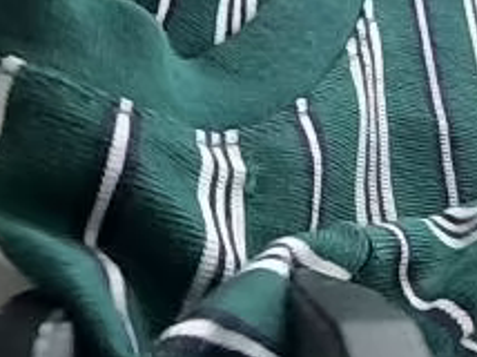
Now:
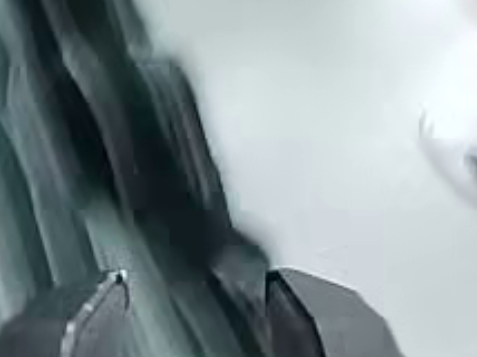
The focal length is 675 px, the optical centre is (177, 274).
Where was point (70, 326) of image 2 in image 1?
on the gripper
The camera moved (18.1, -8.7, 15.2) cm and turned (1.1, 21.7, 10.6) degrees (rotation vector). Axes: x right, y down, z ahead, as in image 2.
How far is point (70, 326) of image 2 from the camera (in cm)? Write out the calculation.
Match in image 1: it moves with the camera, so can't triangulate
Depth: about 7.6 cm
